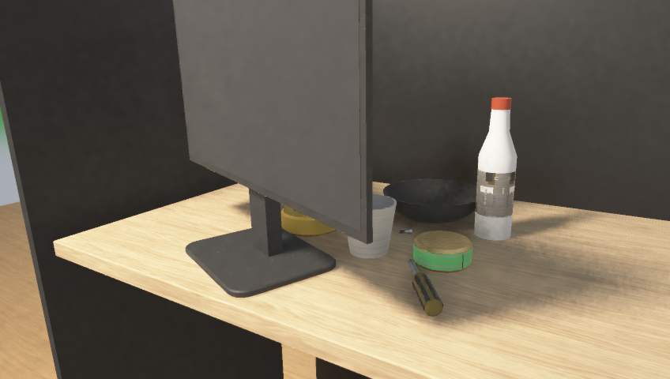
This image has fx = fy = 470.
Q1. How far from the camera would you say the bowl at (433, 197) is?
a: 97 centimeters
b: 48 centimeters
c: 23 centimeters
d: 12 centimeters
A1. a

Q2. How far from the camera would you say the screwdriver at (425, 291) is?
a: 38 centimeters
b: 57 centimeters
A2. b

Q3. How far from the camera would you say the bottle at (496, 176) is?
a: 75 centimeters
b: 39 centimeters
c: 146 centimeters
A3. a

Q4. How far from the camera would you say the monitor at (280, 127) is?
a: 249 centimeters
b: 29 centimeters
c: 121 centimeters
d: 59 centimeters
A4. d

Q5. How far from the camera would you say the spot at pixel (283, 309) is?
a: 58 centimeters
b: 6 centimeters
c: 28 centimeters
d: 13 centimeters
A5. a

